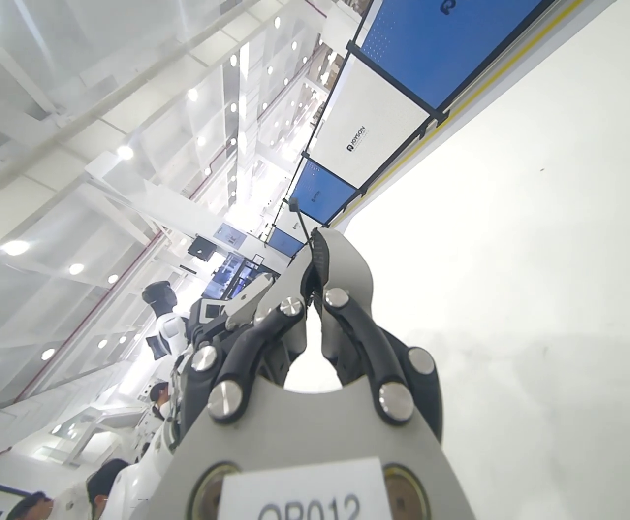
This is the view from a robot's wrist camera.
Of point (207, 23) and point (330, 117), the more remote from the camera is point (207, 23).
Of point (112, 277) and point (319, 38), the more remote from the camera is point (319, 38).
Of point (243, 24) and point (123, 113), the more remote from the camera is point (243, 24).
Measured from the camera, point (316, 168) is 3.2 m away.
